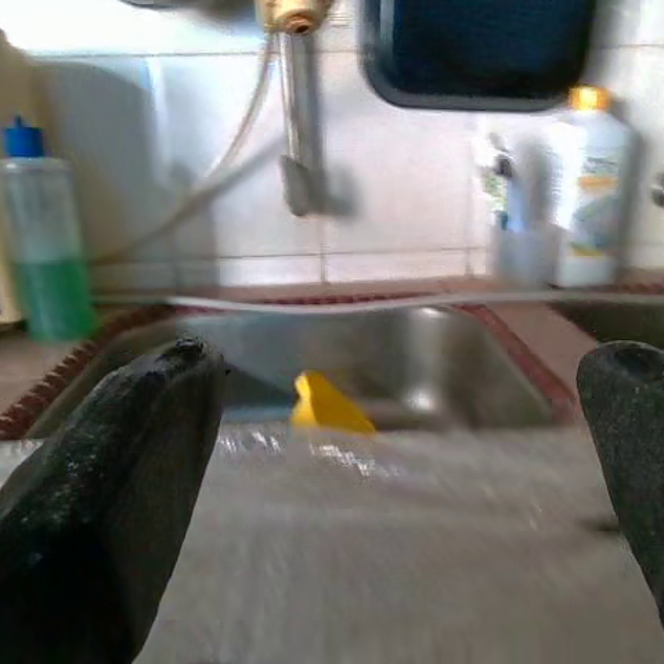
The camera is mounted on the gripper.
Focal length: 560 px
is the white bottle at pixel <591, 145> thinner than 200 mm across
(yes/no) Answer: yes
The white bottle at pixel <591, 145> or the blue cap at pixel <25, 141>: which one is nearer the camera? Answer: the blue cap
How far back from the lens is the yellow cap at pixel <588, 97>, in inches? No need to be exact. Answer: around 24 in
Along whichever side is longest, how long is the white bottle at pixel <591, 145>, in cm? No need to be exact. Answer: around 22 cm
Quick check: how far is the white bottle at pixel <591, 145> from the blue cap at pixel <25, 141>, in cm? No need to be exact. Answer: around 57 cm
